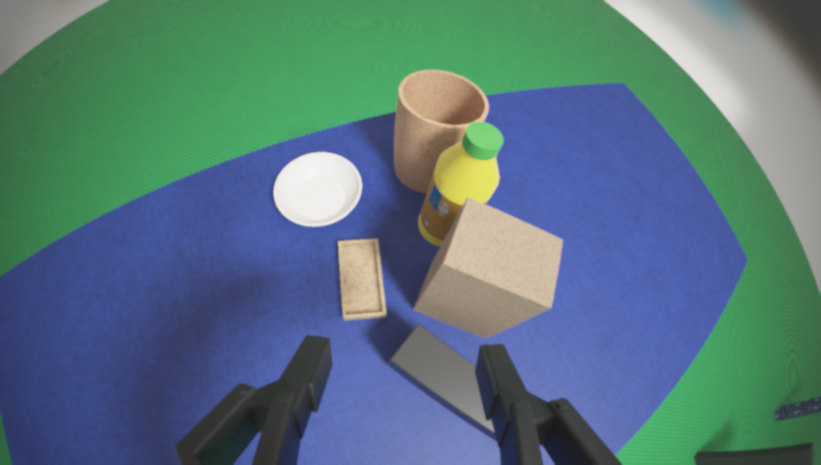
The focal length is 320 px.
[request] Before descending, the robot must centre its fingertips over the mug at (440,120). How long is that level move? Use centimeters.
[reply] 24.3
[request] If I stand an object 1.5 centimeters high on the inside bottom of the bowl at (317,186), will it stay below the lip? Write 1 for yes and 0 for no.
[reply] 1
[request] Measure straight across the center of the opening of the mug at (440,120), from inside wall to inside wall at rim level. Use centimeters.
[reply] 8.2
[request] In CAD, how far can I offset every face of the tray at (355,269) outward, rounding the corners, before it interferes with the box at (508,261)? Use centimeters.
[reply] 2.8
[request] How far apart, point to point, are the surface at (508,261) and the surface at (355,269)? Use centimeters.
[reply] 16.6
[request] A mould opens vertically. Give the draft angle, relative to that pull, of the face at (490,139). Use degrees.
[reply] 90
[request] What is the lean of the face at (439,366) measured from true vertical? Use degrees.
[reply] 90
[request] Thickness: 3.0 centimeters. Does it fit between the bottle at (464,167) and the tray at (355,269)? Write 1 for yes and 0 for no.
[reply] 1
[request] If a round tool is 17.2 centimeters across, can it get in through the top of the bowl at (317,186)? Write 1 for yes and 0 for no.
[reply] 0
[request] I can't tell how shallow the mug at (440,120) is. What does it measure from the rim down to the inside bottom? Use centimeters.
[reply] 11.1
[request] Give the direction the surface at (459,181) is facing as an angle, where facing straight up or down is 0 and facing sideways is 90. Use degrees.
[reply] 62
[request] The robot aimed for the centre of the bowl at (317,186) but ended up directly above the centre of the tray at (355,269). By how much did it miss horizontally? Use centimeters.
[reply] 10.6
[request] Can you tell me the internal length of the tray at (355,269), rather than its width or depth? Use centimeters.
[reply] 7.3
